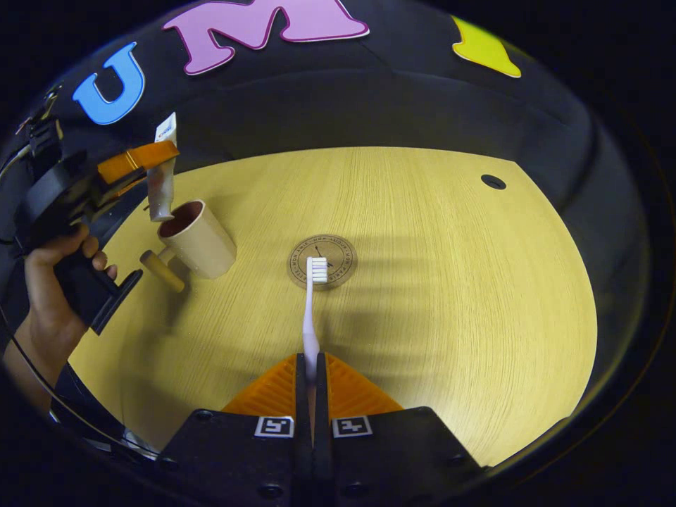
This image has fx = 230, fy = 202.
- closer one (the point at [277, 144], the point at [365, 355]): The point at [365, 355].
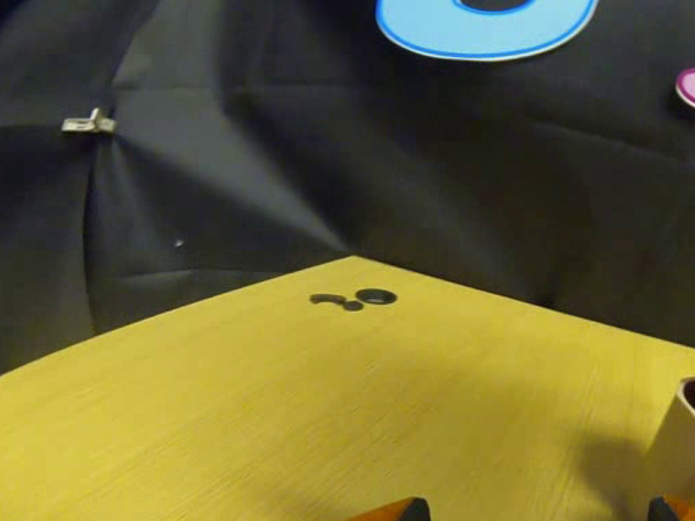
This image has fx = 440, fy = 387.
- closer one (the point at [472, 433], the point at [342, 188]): The point at [472, 433].
